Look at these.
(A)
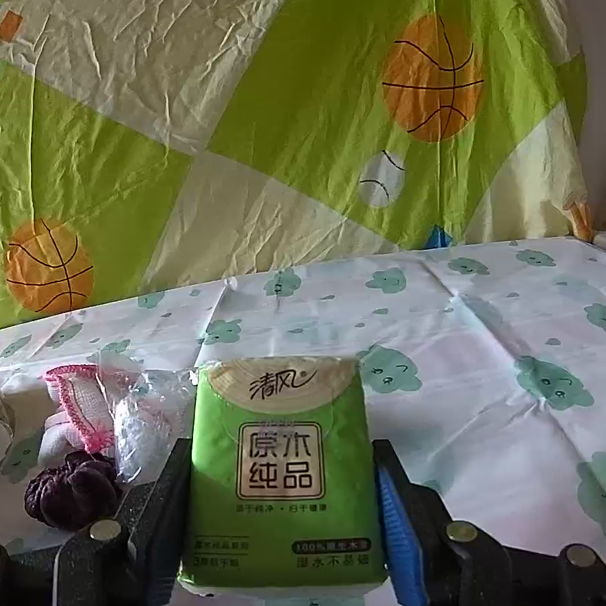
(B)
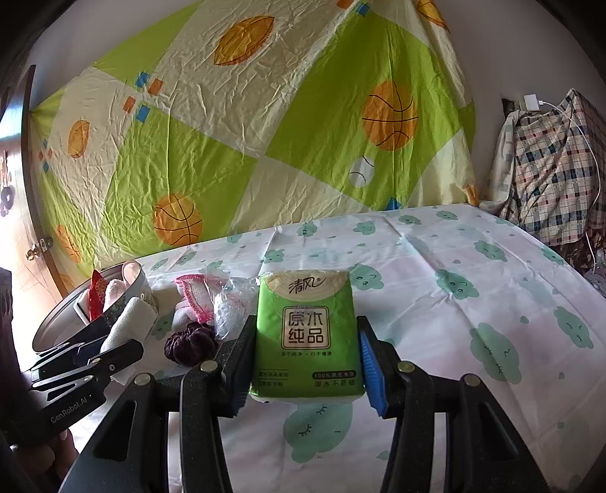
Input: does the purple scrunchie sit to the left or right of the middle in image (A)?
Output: left
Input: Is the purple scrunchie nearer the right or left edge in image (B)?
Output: left
